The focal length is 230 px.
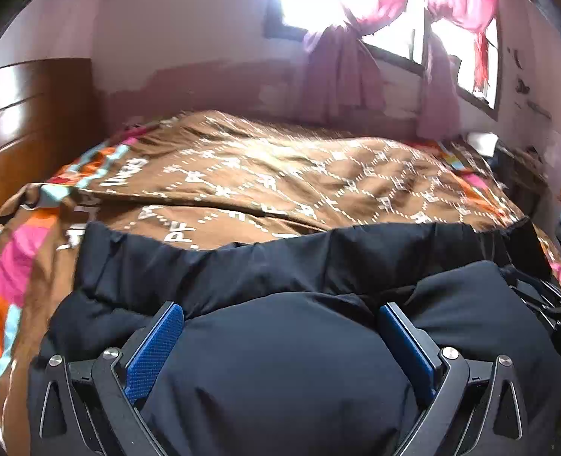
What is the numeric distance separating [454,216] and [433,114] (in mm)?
1065

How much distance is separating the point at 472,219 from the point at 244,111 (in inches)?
39.07

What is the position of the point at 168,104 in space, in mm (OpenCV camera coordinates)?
(-526, -594, 893)

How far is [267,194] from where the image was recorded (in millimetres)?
304

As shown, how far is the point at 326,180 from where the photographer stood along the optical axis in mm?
392

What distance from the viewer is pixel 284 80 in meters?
0.91

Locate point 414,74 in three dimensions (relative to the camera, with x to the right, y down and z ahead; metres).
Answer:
(0.731, -0.858, 0.907)

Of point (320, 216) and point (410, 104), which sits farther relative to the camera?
point (410, 104)

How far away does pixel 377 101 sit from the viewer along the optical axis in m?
0.95

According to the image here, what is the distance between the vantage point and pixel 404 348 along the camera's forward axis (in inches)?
3.03

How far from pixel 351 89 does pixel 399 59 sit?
421mm

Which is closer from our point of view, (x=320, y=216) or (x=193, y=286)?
(x=193, y=286)

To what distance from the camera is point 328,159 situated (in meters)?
0.44

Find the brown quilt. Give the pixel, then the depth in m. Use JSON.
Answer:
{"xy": [284, 180], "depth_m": 0.343}

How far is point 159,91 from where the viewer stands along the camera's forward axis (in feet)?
2.79

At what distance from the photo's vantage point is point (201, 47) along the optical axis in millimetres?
769

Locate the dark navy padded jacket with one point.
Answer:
[277, 382]

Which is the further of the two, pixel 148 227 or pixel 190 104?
pixel 190 104

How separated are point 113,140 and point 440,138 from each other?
1.57 metres
